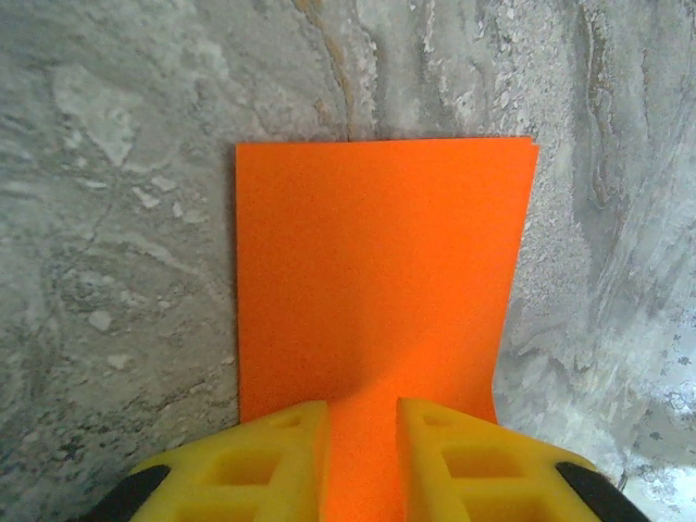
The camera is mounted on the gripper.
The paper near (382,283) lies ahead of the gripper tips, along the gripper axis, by 1.3 cm.
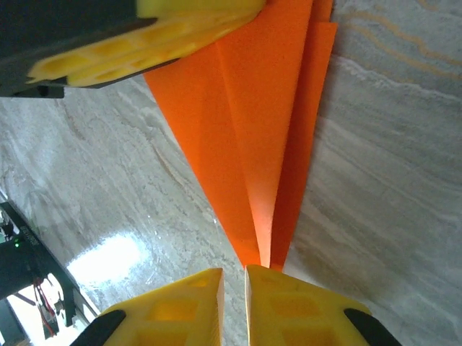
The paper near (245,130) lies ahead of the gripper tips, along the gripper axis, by 2.2 cm.
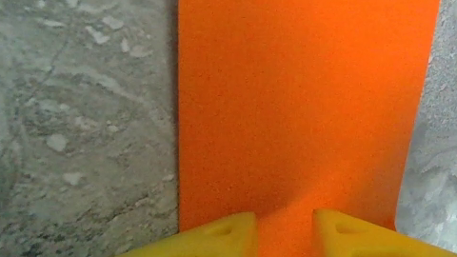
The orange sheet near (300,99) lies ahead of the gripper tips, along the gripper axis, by 1.2 cm.
